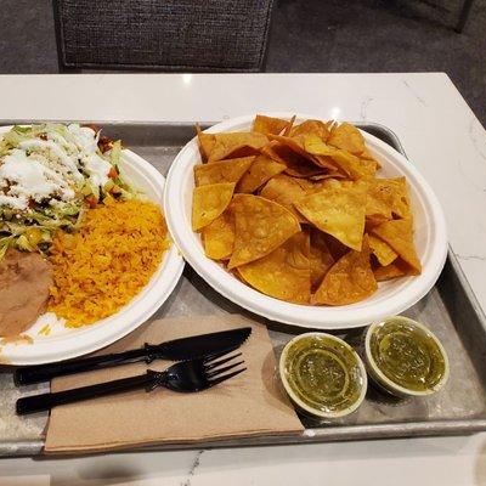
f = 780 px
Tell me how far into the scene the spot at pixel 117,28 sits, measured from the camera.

85.8 cm

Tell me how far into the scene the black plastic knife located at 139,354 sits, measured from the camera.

58.1 cm

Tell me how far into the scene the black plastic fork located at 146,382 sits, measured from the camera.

56.2 cm

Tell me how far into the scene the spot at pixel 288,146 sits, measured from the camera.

67.3 cm

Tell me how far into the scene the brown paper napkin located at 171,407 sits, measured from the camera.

55.6 cm

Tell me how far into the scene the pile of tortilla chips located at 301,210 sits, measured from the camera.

63.0 cm

